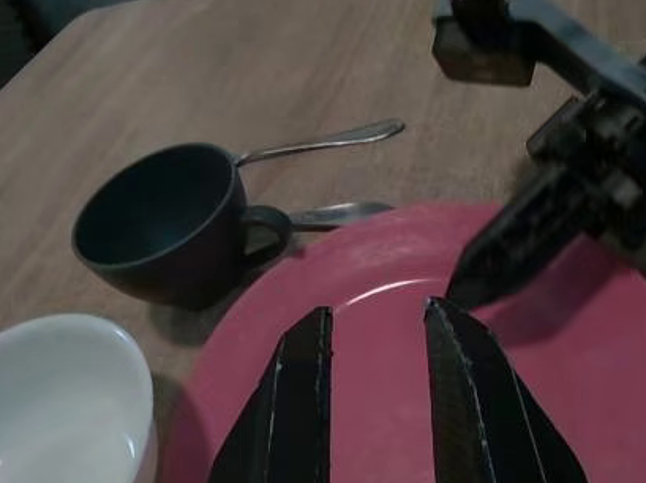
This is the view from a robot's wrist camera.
**Question:** How far back from the lens is the plate at (593, 341)? Give it in inches. Digits only.
**Answer:** 10.2

**Question:** How far back from the lens is the cup at (165, 228)? Give it in inches. Digits only.
**Answer:** 15.7

**Question:** To grasp the cup at (165, 228), what opening width is needed? Give it in inches. Digits only.
**Answer:** 3.4

